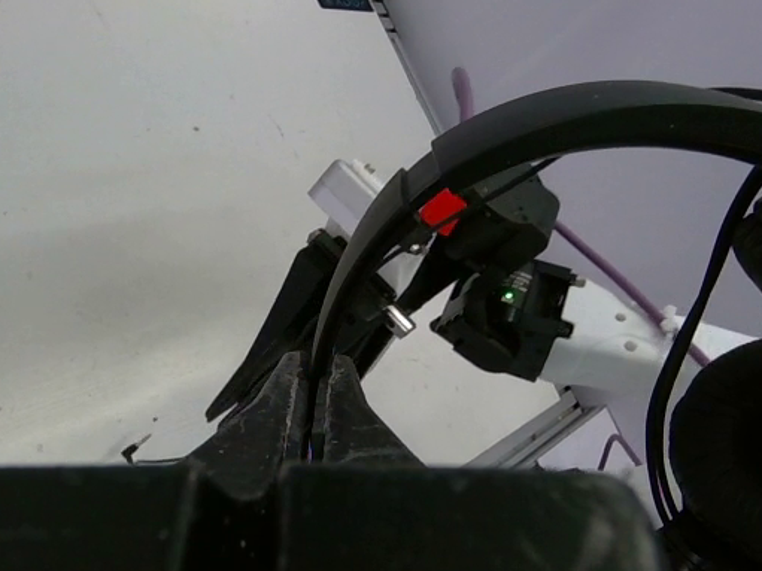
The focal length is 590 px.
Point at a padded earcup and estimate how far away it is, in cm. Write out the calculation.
Pixel: (749, 421)
Edge pixels: (750, 343), (750, 556)
Size in pixels = 556 - 343 = 213 px
Actual size ≈ 6.0 cm
Distance = focal length * actual size / size in pixels = 590 * 6.0 / 213 = 16.6 cm
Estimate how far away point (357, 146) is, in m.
0.80
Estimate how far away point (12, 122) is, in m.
0.56
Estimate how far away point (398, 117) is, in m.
0.87
